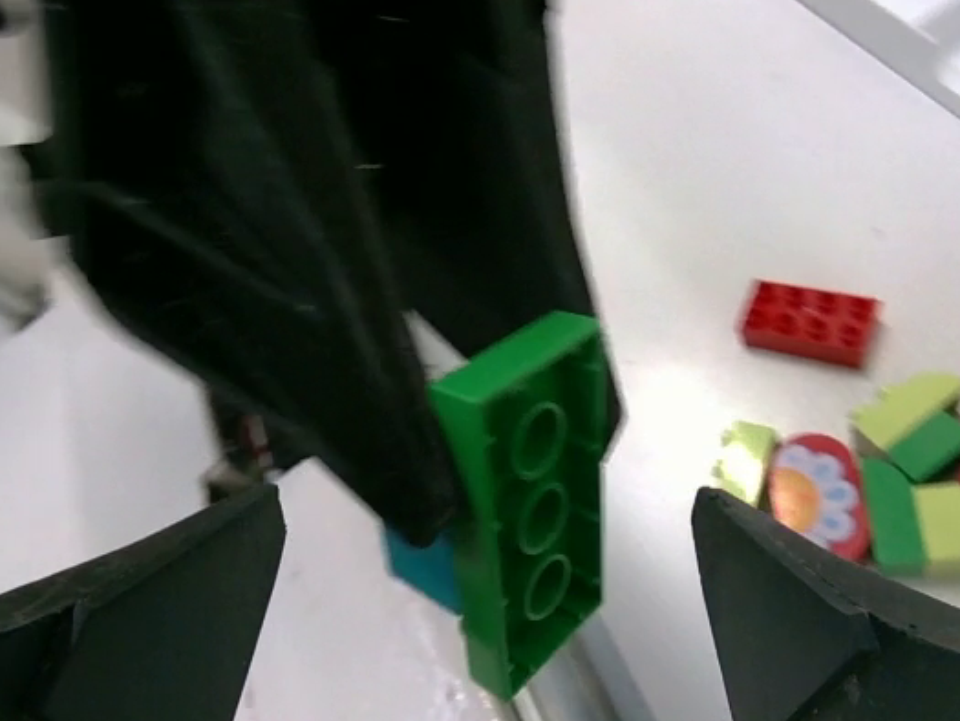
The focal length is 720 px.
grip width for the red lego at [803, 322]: 1.4in
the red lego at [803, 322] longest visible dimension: 2.5in
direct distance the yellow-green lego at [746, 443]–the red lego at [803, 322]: 3.0in
